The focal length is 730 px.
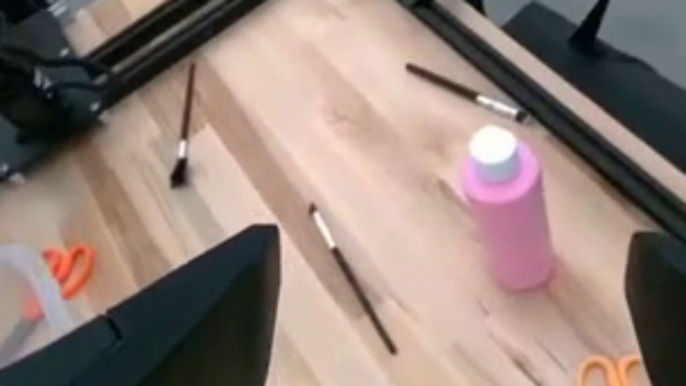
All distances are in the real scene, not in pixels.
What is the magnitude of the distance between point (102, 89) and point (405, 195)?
0.360 meters

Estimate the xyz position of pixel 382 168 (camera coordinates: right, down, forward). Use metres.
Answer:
(0.036, -0.023, 0.646)

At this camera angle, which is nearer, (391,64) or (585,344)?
(585,344)

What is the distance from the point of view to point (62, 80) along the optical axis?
77.6 centimetres

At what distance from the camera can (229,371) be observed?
86mm

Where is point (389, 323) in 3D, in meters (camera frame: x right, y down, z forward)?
(0.037, 0.099, 0.571)

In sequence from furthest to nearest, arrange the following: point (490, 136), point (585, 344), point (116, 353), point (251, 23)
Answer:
1. point (251, 23)
2. point (585, 344)
3. point (490, 136)
4. point (116, 353)

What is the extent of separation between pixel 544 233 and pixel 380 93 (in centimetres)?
24.9

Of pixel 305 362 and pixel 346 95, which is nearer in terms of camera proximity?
pixel 305 362

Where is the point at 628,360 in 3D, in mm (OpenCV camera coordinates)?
(195, 113, 499)

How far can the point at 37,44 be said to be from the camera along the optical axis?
0.848 m

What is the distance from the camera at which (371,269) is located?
59.9 centimetres

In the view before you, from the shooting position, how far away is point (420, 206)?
2.014 ft

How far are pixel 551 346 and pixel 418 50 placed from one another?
313 millimetres

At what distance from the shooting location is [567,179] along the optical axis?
584 mm

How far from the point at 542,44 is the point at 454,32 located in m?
0.479

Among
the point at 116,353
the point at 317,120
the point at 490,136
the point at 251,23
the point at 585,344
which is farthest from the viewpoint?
the point at 251,23

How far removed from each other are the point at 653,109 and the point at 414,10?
464 mm

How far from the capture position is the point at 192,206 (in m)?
0.687

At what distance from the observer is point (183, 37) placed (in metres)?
0.792

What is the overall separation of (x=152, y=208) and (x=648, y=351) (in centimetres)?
64.0

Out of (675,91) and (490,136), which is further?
(675,91)

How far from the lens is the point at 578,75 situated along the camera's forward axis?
1.060m
